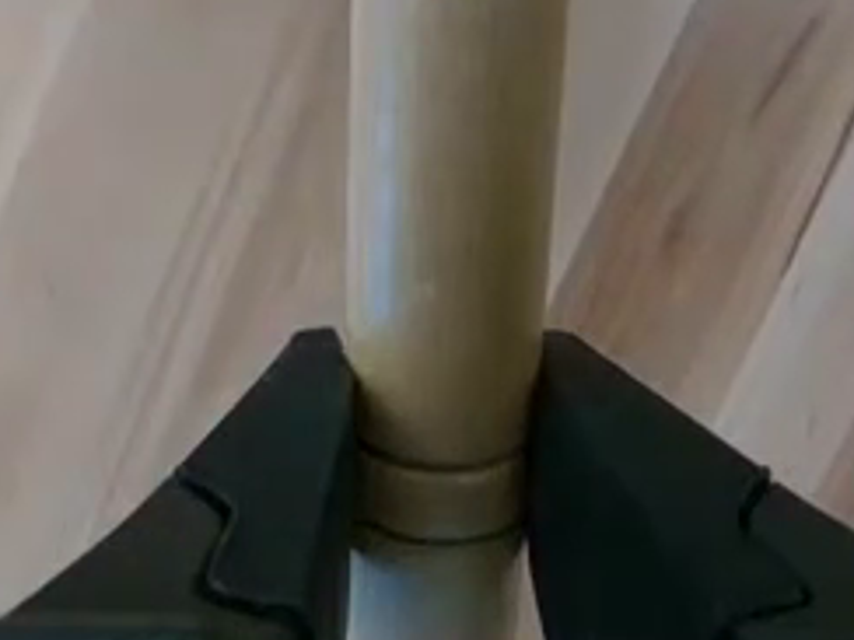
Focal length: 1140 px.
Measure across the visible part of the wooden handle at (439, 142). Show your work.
Real size ~ 1.6 cm
Opposite edges: (353, 140), (556, 145)
Size in pixels = sqrt((556 - 353)**2 + (145 - 140)**2) = 203 px
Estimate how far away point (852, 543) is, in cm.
6.6
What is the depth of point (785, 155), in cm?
25.4
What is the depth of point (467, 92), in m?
0.084
